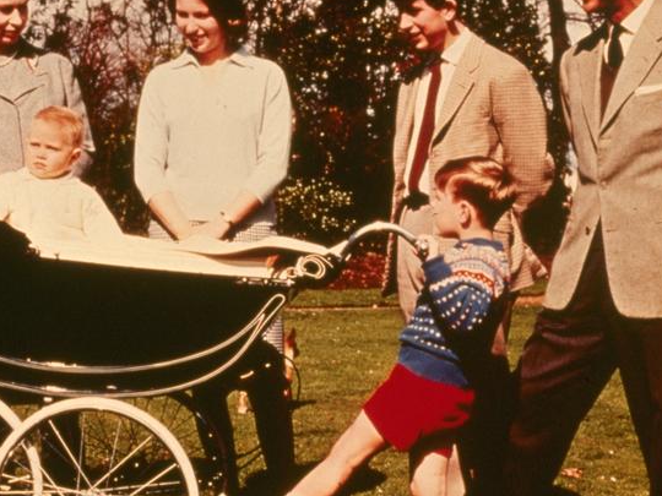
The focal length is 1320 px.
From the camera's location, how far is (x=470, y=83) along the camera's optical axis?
182 inches

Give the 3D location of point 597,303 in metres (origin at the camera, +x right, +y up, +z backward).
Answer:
(0.86, -0.18, -4.34)

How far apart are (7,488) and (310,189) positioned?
1689cm

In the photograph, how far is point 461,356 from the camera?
405 cm

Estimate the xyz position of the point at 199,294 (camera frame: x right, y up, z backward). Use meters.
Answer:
(-0.40, -0.14, -4.01)

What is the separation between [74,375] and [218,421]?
0.74 meters

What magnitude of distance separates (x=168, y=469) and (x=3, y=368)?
62 cm

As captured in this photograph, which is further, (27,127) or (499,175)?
(27,127)

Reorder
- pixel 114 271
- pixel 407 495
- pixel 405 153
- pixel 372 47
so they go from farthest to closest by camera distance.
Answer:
pixel 372 47
pixel 407 495
pixel 405 153
pixel 114 271

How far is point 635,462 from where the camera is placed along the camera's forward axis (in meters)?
7.08

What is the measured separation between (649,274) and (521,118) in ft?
2.65

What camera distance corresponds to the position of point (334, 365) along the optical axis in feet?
34.7

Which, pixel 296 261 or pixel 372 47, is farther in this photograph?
pixel 372 47

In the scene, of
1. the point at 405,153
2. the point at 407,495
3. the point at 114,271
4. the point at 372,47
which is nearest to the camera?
the point at 114,271

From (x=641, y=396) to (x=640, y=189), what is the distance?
66cm

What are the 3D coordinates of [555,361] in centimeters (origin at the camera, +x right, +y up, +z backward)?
(74, -38, -445)

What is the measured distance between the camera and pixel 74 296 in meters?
3.98

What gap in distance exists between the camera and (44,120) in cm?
450

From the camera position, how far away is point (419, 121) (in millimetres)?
4791

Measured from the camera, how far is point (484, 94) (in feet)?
15.1

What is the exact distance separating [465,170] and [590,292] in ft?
1.94

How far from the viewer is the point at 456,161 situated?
4163 millimetres
